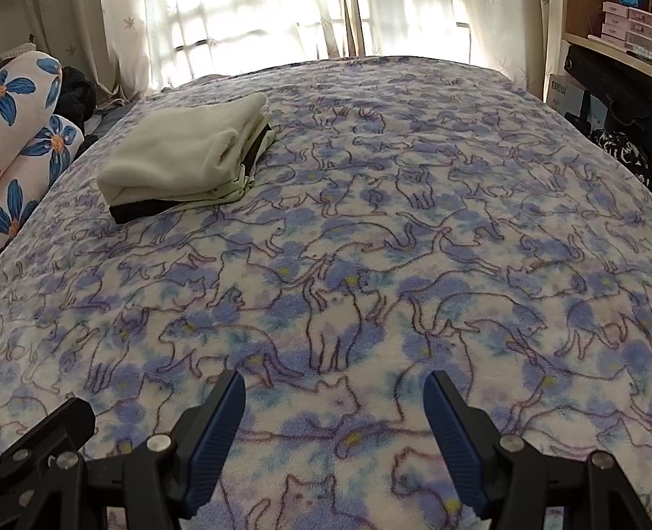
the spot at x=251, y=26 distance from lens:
1.15 m
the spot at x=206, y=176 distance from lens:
0.48 m
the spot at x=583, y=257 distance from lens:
0.35 m
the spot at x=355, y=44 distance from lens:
1.19 m
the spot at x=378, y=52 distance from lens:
1.23 m
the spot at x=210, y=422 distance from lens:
0.09 m
